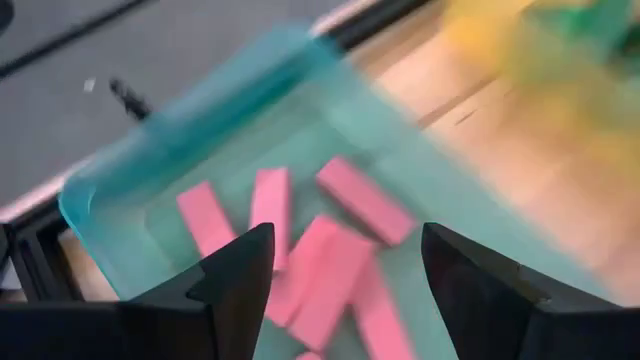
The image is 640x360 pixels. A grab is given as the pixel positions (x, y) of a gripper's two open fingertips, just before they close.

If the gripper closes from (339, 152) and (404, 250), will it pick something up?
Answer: Yes

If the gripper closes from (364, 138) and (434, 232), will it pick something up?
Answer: No

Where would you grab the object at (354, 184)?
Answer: [[319, 166], [406, 248]]

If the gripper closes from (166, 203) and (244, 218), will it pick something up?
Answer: No

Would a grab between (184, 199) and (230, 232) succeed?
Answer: No

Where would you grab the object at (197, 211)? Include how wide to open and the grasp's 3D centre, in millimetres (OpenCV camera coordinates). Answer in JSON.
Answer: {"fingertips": [[178, 231], [234, 198]], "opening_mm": 49, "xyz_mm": [-89, 25, 249]}

